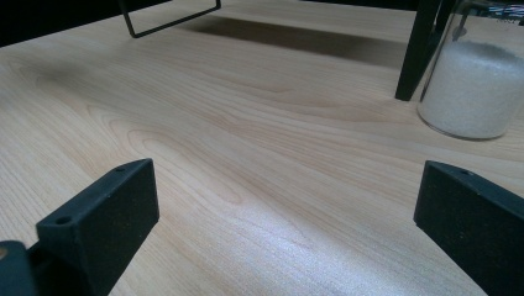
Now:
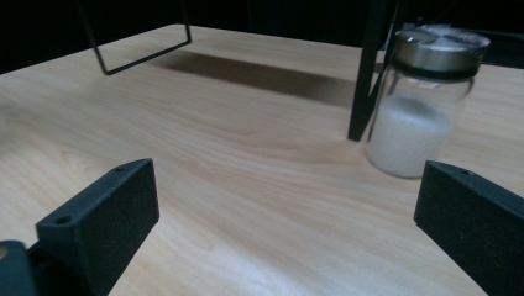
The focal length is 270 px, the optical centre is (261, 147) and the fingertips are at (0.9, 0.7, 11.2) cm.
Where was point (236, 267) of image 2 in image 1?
[268, 222]
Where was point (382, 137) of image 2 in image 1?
[443, 89]
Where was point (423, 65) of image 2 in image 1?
out of view
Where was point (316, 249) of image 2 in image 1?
[360, 209]
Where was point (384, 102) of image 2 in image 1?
[448, 48]
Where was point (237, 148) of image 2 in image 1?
[269, 105]
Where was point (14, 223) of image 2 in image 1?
[38, 169]
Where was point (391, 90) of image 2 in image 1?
[457, 33]
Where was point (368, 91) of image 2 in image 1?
[422, 51]
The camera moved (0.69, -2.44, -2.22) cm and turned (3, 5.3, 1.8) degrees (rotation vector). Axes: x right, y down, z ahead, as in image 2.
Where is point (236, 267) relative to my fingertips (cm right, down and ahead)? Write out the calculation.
In image 1: (268, 222)
Lens distortion: small
Without the rotation = (268, 222) rotated by (-3, -5.3, -1.8) degrees = (246, 238)
Shift in y = 238 − 267 = -29 px
Pixels from centre = 238 − 147 = 91 px
Depth = (focal length × move down − pixels from centre × move ahead) ÷ shift = (270 × (-2.44) − 91 × (-2.22)) ÷ (-29) = (-658.8 − (-202.02)) ÷ (-29) = -456.78 ÷ (-29) = 15.8 cm
Right of the camera = (x − centre x) × depth ÷ focal length = (236 − 261) × 15.8 ÷ 270 = -1.5 cm
Down from the camera = (y − centre y) × depth ÷ focal length = (267 − 147) × 15.8 ÷ 270 = 7.0 cm
Offset = (right, down, depth) − fingertips = (-1.5, 7.0, 15.8) − (0.9, 0.7, 11.2) = (-2.4, 6.3, 4.6) cm
If I closed now, would that point be between the fingertips? no
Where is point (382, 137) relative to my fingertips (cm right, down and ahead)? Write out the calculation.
In image 1: (443, 89)
Lens distortion: small
Without the rotation = (443, 89) rotated by (-3, -5.3, -1.8) degrees = (406, 101)
Shift in y = 101 − 137 = -36 px
Pixels from centre = 101 − 147 = -46 px
Depth = (focal length × move down − pixels from centre × move ahead) ÷ shift = (270 × (-2.44) − (-46) × (-2.22)) ÷ (-36) = (-658.8 − 102.12) ÷ (-36) = -760.92 ÷ (-36) = 21.1 cm
Right of the camera = (x − centre x) × depth ÷ focal length = (382 − 261) × 21.1 ÷ 270 = 9.5 cm
Down from the camera = (y − centre y) × depth ÷ focal length = (137 − 147) × 21.1 ÷ 270 = -0.8 cm
Offset = (right, down, depth) − fingertips = (9.5, -0.8, 21.1) − (0.9, 0.7, 11.2) = (8.6, -1.5, 9.9) cm
If I closed now, would that point be between the fingertips? no
